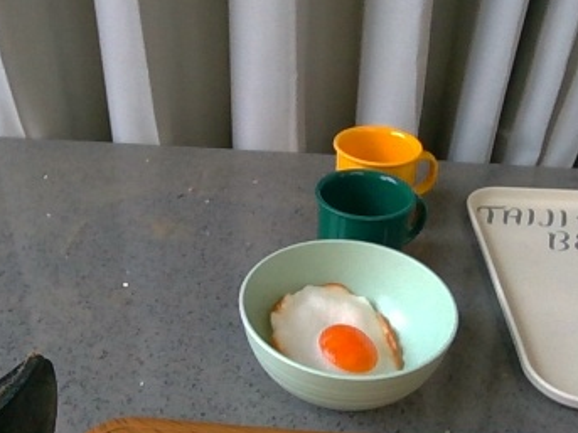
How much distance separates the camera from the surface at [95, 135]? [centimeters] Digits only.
75.4

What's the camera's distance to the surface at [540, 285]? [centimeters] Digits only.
51.6

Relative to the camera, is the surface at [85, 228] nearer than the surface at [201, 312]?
nope

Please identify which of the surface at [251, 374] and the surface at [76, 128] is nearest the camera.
surface at [251, 374]

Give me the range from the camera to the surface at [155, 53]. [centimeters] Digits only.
65.5

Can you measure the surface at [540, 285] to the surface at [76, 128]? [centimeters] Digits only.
51.2

